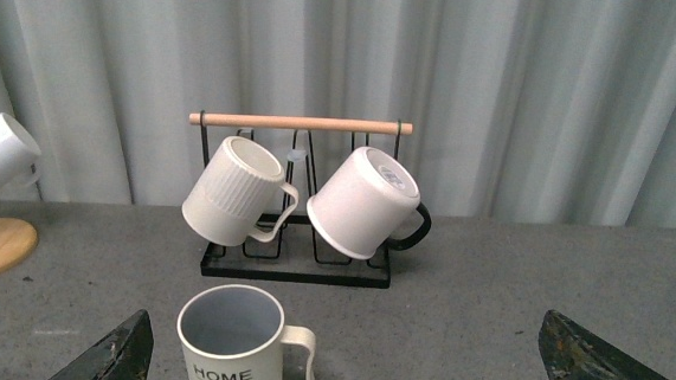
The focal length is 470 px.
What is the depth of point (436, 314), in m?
0.516
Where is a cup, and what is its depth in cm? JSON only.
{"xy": [232, 329], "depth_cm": 42.9}
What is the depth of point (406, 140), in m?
0.541
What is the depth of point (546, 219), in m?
0.700
